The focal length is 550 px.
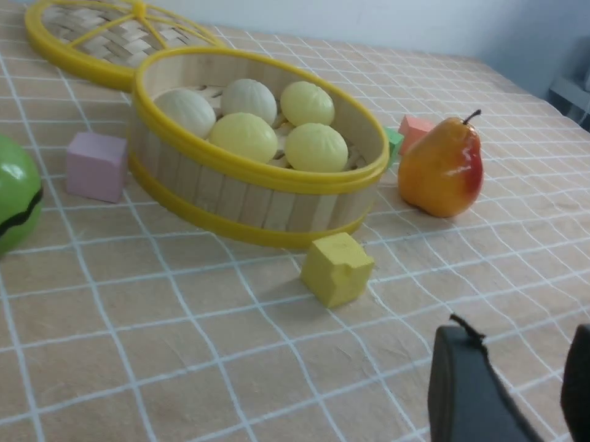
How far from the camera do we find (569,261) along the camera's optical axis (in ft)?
1.810

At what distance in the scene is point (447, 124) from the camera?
523 millimetres

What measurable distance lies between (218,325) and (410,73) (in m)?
0.702

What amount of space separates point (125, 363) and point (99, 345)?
0.058 feet

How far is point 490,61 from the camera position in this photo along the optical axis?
1.226 meters

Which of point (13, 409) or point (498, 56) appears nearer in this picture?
point (13, 409)

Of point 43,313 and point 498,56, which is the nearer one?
point 43,313

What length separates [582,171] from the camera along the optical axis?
0.785m

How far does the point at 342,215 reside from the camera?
0.442m

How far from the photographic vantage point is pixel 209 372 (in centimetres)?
31.5

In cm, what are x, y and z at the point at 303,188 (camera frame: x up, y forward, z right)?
(2.4, 40.2, 0.6)

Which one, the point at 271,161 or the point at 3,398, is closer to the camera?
the point at 3,398

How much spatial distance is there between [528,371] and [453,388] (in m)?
0.343

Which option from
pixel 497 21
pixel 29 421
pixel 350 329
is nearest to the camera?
pixel 29 421

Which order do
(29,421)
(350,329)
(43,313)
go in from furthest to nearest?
1. (350,329)
2. (43,313)
3. (29,421)

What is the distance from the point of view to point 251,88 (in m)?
0.495

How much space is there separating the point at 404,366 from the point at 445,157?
0.731 feet

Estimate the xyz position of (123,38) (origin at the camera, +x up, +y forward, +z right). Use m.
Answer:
(0.192, 0.593, -0.180)

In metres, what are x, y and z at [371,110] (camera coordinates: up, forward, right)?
(0.145, 0.730, 0.101)

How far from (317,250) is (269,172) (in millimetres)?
64

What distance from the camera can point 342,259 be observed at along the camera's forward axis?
0.381m

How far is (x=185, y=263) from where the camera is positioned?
384mm

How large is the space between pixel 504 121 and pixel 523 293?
468mm
